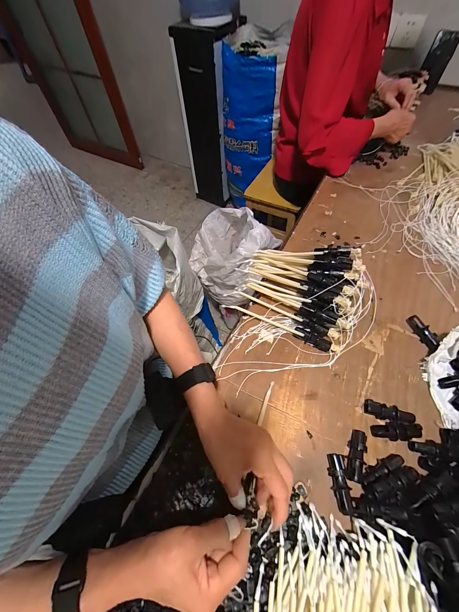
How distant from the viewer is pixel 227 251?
984 mm

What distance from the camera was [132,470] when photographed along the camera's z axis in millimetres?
337

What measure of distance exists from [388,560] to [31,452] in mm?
376

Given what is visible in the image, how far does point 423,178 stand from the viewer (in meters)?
0.664

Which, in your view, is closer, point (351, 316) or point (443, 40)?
point (351, 316)

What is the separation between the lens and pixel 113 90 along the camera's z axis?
133.8cm

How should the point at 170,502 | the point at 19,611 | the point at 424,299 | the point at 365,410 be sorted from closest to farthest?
1. the point at 19,611
2. the point at 170,502
3. the point at 365,410
4. the point at 424,299

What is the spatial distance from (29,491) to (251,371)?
30.4cm

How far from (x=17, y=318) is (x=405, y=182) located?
0.861 metres

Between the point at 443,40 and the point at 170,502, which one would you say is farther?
the point at 443,40

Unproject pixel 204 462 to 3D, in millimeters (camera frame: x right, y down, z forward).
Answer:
(-36, 226, 353)

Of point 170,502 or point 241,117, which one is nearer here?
point 170,502

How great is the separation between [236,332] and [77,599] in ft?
1.145

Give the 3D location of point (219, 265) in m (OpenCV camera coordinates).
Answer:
(-0.031, -0.132, 0.789)

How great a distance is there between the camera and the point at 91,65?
1271 mm

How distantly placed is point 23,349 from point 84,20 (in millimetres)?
1710

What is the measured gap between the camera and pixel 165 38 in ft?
3.171

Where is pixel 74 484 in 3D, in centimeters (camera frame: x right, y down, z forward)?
(-14.0, 16.1, 22.1)

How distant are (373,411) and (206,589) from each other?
302mm

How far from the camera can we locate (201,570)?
0.229 meters

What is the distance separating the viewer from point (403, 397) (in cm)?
39.6

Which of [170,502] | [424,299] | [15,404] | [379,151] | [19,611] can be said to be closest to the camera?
[15,404]

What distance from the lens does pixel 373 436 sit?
0.373m
